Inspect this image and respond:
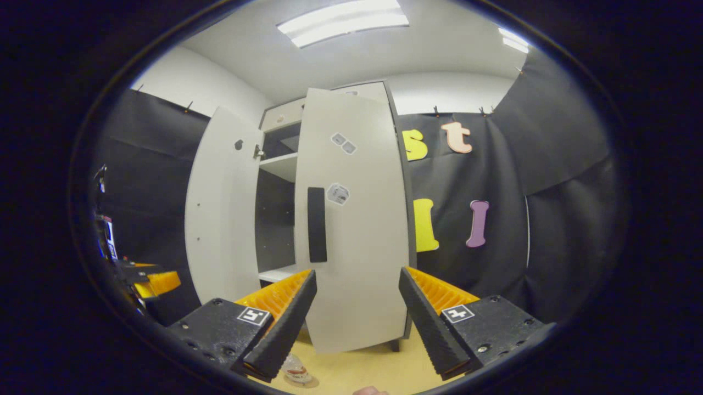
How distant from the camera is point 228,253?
0.405 m

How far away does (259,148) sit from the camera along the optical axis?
57.1 cm

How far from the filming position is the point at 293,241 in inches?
31.53

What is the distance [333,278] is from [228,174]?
45.1 cm

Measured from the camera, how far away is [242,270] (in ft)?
1.448

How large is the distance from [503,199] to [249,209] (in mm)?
1281

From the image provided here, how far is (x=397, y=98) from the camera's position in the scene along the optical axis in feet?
4.133

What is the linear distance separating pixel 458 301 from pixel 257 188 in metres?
0.659

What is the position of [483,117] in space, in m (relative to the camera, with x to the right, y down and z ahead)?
(0.991, -0.729, 0.907)

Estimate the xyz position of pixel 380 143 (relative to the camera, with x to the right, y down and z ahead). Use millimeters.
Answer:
(73, -173, 434)

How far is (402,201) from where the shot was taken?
0.409 m

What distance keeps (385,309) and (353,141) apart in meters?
0.487

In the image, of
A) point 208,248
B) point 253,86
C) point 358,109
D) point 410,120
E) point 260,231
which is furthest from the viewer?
point 253,86

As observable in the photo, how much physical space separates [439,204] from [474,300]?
90.2cm

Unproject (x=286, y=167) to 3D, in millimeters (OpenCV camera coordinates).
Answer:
(-252, -148, 628)

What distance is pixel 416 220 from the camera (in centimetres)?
88.9

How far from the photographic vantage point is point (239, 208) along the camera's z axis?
18.76 inches

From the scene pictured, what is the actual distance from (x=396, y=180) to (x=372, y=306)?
14.23 inches

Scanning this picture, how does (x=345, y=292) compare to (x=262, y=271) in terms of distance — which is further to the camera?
(x=262, y=271)

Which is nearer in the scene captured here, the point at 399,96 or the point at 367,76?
the point at 399,96

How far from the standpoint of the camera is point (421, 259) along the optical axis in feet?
2.791

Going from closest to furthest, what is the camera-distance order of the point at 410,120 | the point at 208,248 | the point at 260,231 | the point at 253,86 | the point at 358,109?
1. the point at 208,248
2. the point at 358,109
3. the point at 260,231
4. the point at 410,120
5. the point at 253,86

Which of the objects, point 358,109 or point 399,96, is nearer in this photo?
point 358,109
